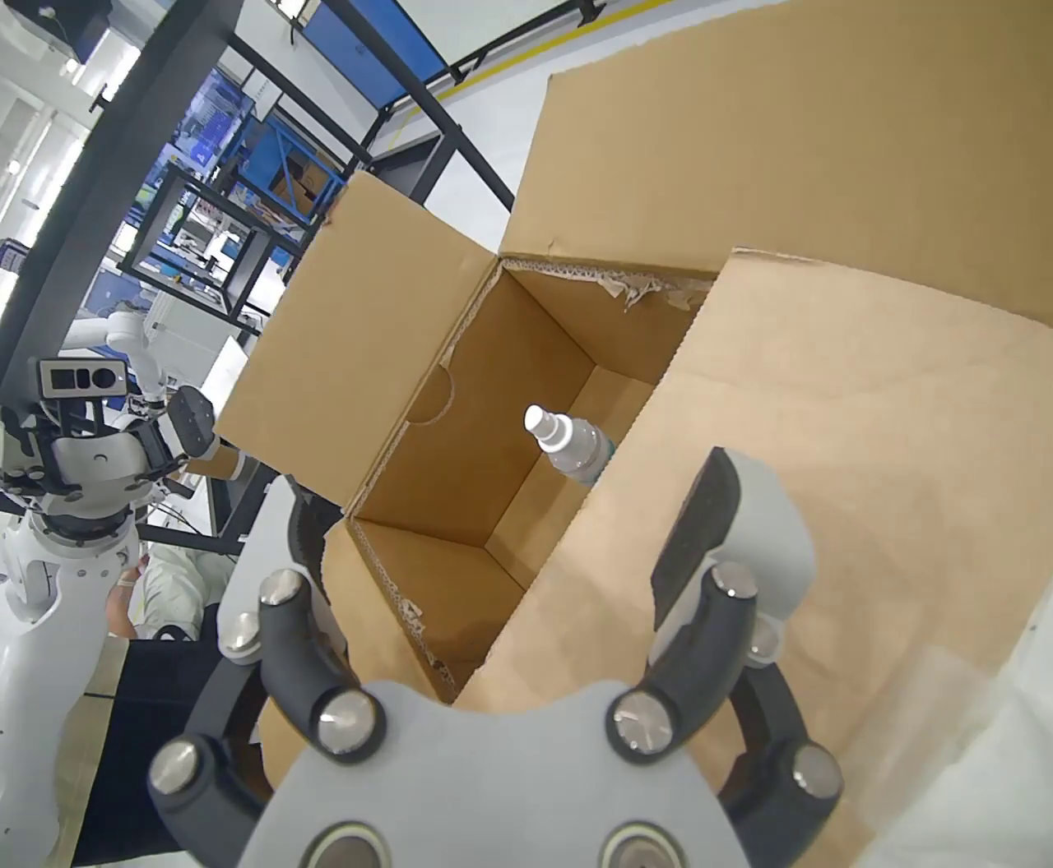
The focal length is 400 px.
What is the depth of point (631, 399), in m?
0.352
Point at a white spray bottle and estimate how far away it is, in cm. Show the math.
Position in the image: (566, 445)
Edge pixels: (551, 464), (577, 417)
Size in the image = sqrt((577 - 551)^2 + (464 - 417)^2) = 54 px
True size: about 3.3 cm
Depth = focal length * true size / size in the image = 400 * 3.3 / 54 = 24.4 cm
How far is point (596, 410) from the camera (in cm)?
36.4
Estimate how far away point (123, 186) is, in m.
0.513
